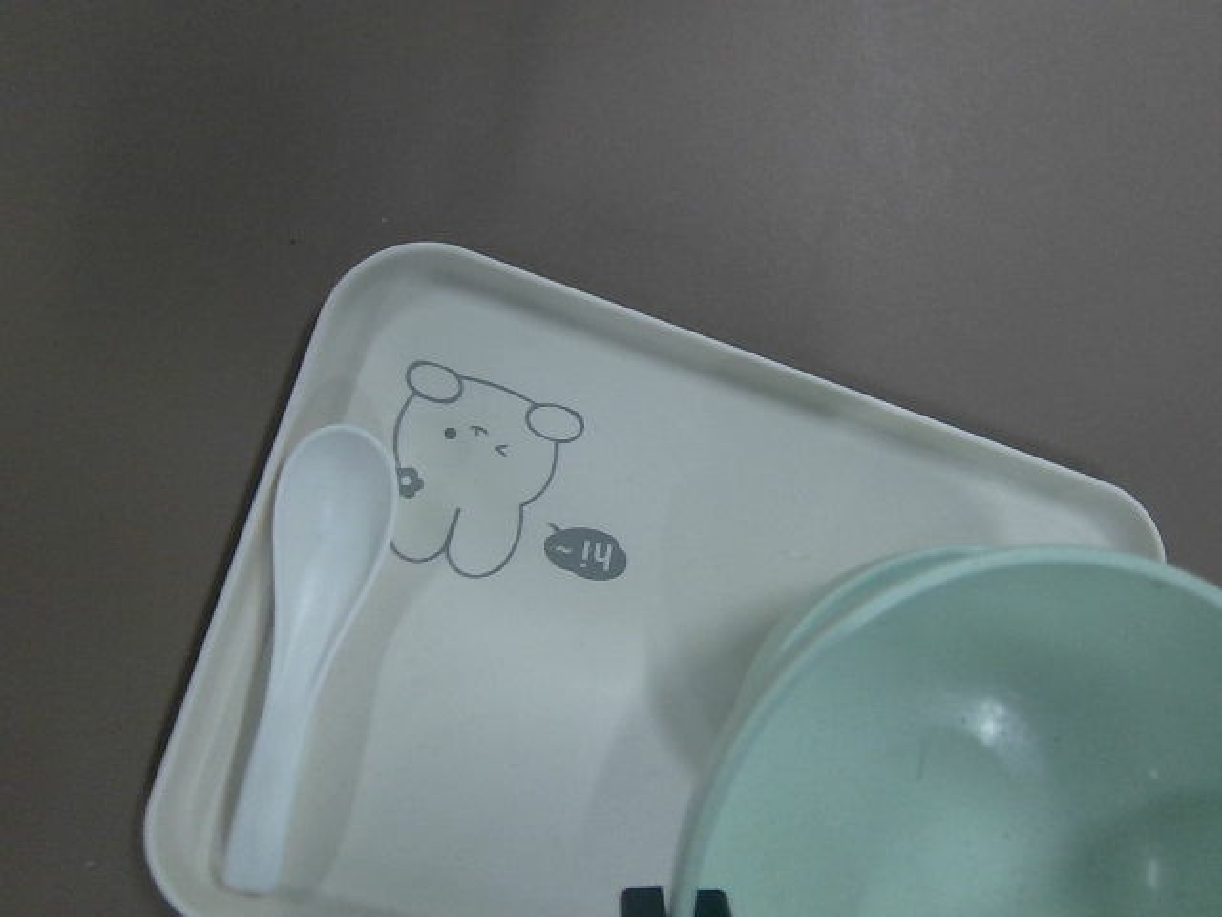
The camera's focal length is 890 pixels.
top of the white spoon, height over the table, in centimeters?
Approx. 2.3 centimetres.
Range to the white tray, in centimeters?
Approx. 29.5 centimetres.
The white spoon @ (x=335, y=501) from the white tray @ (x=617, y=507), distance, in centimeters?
Approx. 9.0 centimetres.
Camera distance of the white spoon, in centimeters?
Approx. 26.5 centimetres.
